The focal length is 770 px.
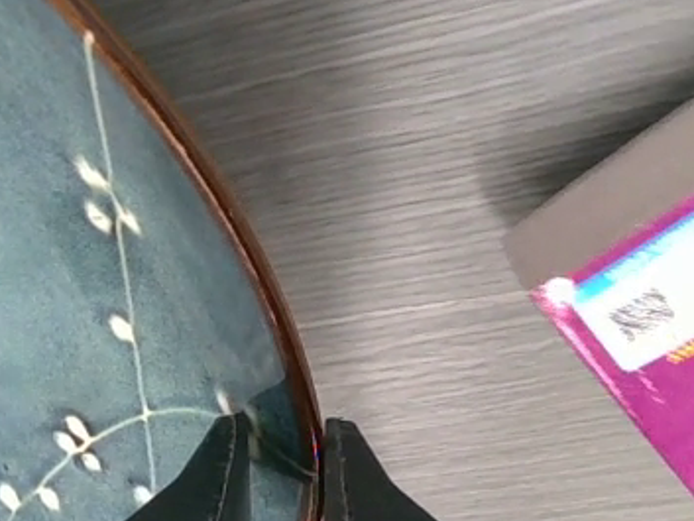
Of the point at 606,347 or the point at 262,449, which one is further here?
the point at 606,347

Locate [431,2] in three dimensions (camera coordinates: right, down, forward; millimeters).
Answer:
(17, -53, 167)

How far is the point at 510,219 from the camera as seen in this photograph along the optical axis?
19.4cm

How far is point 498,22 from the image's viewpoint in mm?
169

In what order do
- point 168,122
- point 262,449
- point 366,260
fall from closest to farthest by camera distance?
point 168,122 → point 262,449 → point 366,260

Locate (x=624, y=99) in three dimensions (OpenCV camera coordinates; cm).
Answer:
(6.1, -3.5, 17.6)

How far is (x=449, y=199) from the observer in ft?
0.63

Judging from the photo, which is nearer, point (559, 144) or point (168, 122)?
point (168, 122)

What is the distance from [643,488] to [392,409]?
9.0cm

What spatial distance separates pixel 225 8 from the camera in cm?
16.9

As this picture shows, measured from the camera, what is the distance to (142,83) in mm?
117

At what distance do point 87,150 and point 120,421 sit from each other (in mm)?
73

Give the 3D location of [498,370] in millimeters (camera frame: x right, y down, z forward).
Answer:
(44, 32, 223)

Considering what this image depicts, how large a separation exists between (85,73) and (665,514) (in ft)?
0.76

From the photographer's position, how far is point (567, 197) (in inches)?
6.97

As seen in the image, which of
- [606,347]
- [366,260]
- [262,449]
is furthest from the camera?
[366,260]

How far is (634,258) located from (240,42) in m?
0.10

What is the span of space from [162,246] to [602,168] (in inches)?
3.88

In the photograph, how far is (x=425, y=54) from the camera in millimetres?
173

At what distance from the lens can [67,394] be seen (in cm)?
18.3

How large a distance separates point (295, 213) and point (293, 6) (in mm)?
50

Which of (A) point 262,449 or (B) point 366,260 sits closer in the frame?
(A) point 262,449

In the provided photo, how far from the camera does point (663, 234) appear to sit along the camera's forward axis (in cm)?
15.9
